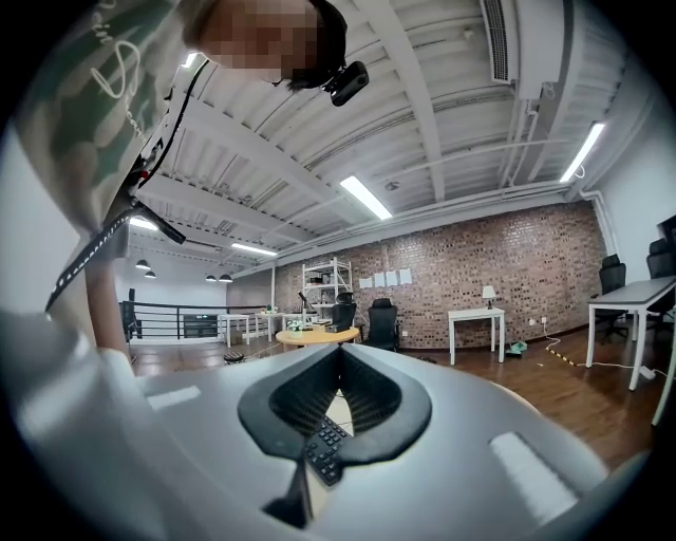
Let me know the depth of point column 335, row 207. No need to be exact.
about 262 centimeters
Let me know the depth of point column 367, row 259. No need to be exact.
about 350 centimeters
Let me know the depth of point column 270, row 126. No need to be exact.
about 132 centimeters
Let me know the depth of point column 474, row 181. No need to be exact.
about 208 centimeters
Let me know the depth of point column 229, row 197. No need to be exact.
about 239 centimeters
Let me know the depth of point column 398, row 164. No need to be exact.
about 202 centimeters
